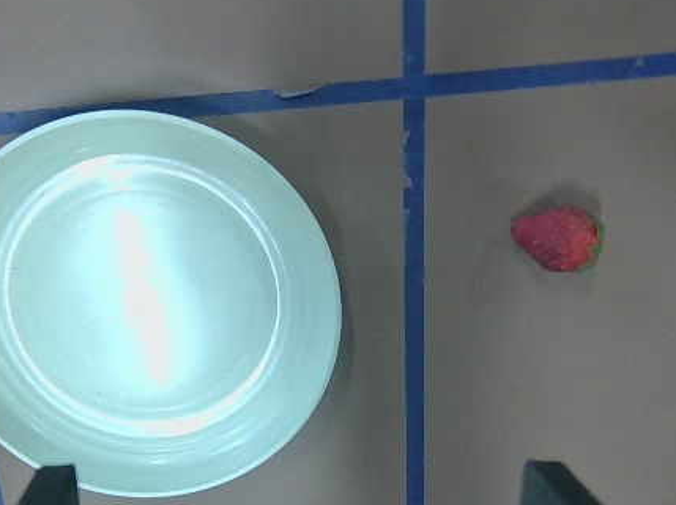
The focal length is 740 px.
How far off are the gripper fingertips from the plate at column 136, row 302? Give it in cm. About 22.1cm straight-line.
